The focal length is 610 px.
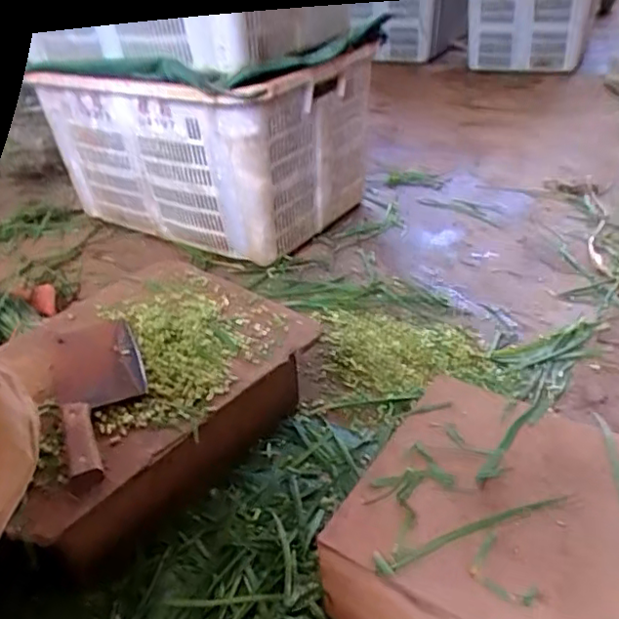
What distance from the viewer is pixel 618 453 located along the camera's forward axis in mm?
608

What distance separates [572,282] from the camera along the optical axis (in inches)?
44.52

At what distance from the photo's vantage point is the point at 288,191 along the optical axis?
4.020ft

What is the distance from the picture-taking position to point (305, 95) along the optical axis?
1.122 meters

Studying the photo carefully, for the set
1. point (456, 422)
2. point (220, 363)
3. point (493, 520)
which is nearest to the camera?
point (493, 520)

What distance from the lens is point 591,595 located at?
1.608ft

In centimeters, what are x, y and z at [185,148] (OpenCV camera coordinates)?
(-24.1, -31.1, 117.1)

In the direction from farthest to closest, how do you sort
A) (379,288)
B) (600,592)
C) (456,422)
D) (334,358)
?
(379,288)
(334,358)
(456,422)
(600,592)

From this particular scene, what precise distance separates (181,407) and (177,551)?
16.7 cm

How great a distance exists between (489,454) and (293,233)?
0.749m

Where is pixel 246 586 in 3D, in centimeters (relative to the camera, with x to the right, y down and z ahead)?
(-6.8, 30.0, 65.6)

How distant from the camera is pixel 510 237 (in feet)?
4.058

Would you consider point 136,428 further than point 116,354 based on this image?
No

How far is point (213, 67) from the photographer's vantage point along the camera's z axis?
3.425ft

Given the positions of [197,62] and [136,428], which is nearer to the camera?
[136,428]

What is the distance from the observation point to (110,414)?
26.66 inches

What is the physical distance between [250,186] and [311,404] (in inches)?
18.04

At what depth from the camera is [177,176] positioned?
4.033ft

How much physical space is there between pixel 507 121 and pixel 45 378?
5.255ft

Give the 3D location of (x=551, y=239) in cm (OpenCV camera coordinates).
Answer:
(49.3, -14.2, 123.4)

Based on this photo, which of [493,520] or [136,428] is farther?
[136,428]

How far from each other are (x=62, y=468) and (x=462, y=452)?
1.341ft

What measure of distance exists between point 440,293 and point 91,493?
71.1 centimetres
